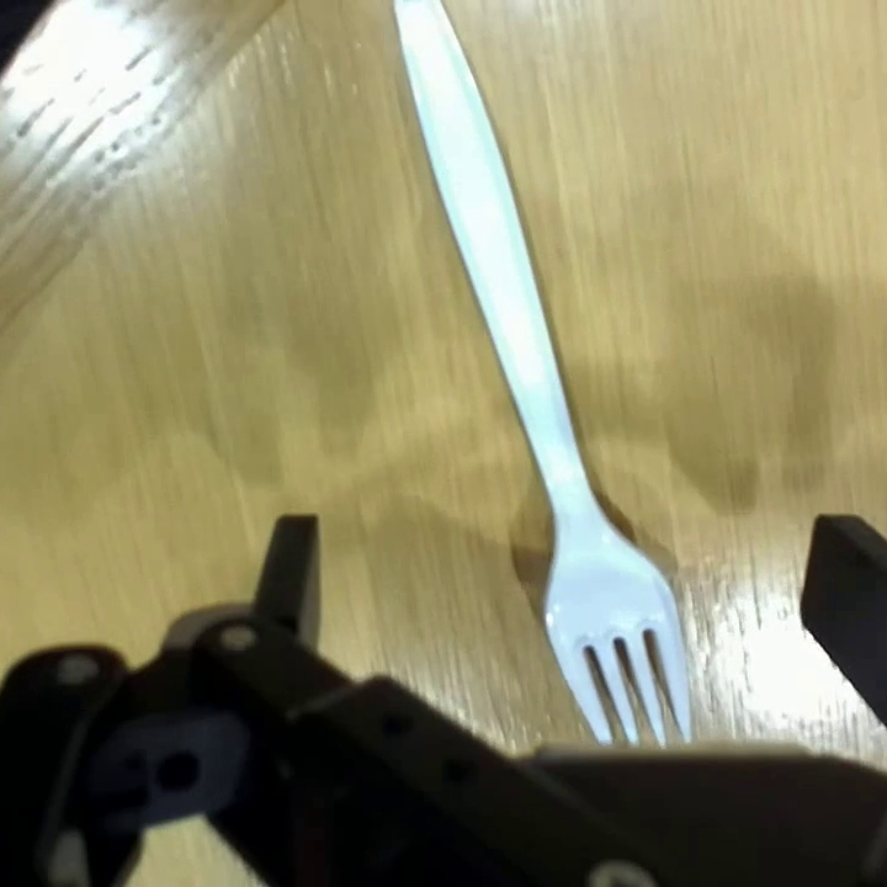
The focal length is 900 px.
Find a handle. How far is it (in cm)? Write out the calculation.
Position in the image: (457, 127)
Edge pixels: (467, 268), (526, 249)
Size in pixels = sqrt((526 - 467)^2 + (268 - 249)^2) = 62 px
Physical size: about 1.1 cm
Depth = focal length * physical size / size in pixels = 900 * 1.1 / 62 = 16.0 cm
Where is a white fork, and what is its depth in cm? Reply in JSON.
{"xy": [610, 605], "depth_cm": 18.0}
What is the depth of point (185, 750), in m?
0.114
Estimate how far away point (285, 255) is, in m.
0.177
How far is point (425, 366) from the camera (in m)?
0.179
